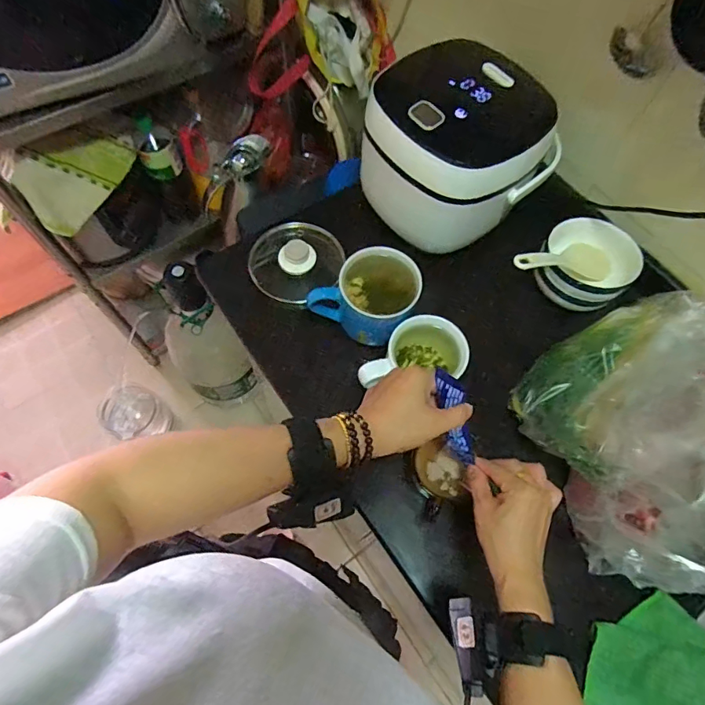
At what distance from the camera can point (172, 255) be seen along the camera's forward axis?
42.90 inches

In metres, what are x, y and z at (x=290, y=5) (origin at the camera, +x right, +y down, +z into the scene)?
(-0.102, -0.565, 0.758)

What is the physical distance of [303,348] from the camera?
2.103 ft

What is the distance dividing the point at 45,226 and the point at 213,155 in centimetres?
35.0

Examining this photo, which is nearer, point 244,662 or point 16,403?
point 244,662

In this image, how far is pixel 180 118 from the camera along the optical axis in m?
0.878

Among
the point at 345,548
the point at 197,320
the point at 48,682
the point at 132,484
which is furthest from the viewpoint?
the point at 345,548

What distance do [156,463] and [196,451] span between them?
2.5 cm

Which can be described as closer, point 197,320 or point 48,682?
point 48,682

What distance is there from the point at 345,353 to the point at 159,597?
46.5 cm

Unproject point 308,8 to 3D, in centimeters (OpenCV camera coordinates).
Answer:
(-7.2, -56.6, 76.3)

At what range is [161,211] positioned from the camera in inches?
39.45

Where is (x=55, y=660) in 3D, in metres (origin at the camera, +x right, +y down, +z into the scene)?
(-0.107, 0.111, 0.167)

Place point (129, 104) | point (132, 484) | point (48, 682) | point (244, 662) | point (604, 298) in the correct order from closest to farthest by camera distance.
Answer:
1. point (48, 682)
2. point (244, 662)
3. point (132, 484)
4. point (604, 298)
5. point (129, 104)

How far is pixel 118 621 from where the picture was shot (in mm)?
193

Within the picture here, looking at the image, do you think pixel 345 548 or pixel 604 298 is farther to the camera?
pixel 345 548

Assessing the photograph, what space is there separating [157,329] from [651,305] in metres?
1.141

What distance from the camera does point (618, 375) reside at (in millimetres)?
546

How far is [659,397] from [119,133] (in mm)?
920

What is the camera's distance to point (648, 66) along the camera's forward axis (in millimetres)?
510

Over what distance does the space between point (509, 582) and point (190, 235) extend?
98.5cm

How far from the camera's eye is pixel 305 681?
0.208 m

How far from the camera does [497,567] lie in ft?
1.322
